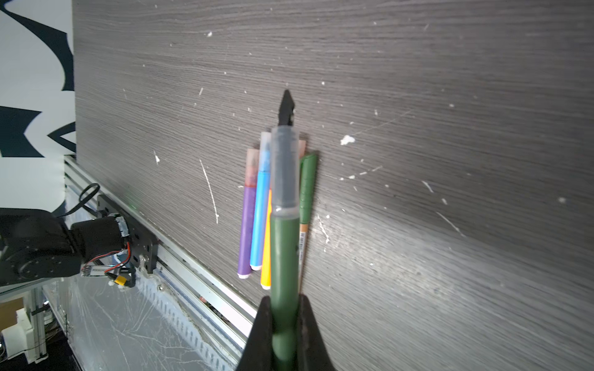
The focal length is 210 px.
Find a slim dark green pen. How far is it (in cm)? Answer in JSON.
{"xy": [283, 316], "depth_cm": 7.7}
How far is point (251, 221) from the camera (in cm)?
21.4
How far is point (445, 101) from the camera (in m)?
0.14
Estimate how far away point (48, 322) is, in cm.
81.6
